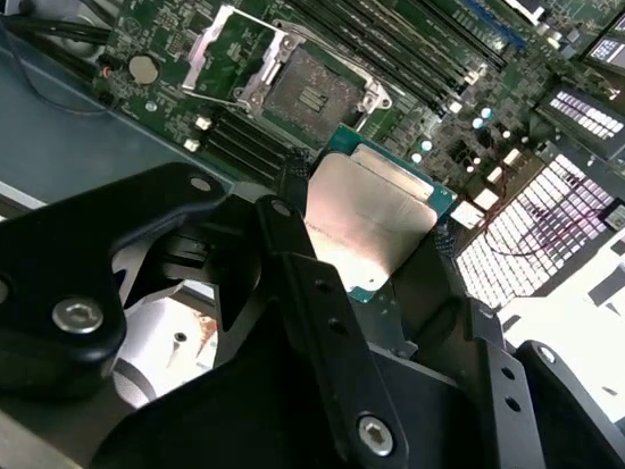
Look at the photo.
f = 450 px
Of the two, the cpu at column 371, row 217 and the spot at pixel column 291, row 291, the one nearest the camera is the spot at pixel column 291, row 291.
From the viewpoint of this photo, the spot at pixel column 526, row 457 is 71 mm away.
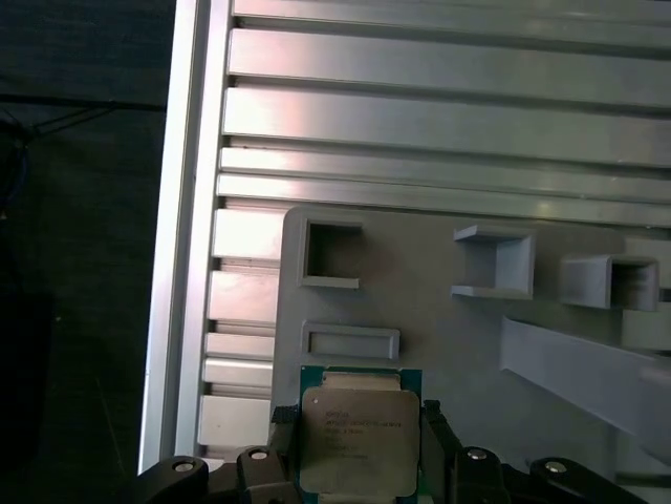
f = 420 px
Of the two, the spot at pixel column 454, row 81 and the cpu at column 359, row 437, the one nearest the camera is the cpu at column 359, row 437.
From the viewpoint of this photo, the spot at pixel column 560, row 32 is 273 mm away.
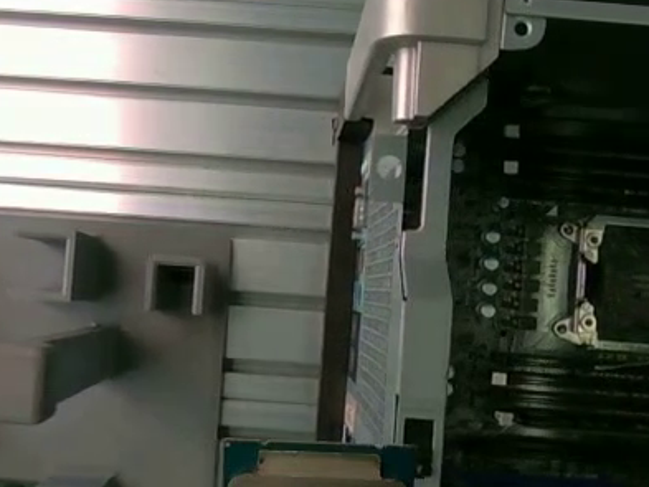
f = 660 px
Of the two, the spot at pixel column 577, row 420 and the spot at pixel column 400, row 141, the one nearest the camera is the spot at pixel column 400, row 141.
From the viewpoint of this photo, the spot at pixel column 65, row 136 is 386 mm away.
